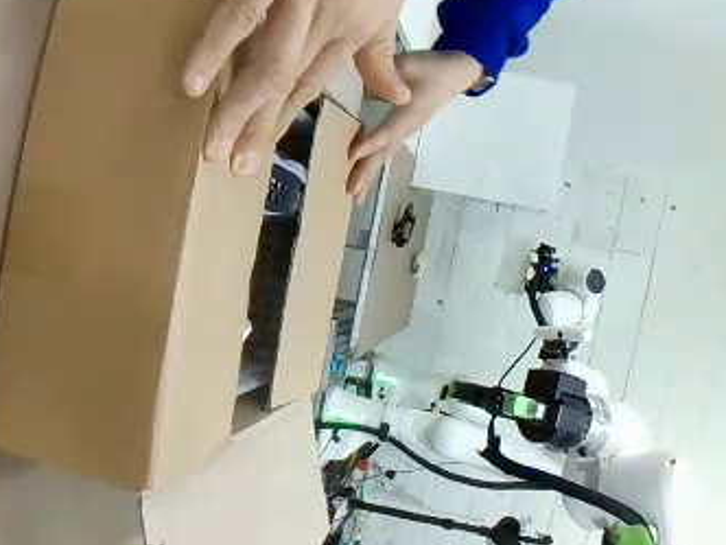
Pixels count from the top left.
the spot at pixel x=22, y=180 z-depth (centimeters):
39
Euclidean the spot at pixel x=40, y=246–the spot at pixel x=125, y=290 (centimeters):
5
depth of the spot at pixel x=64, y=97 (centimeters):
38
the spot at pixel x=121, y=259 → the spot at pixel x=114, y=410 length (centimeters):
8
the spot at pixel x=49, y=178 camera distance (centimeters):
39
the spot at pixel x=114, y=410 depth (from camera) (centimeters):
38
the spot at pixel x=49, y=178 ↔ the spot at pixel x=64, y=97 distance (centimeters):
4
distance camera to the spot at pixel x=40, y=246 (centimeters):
39
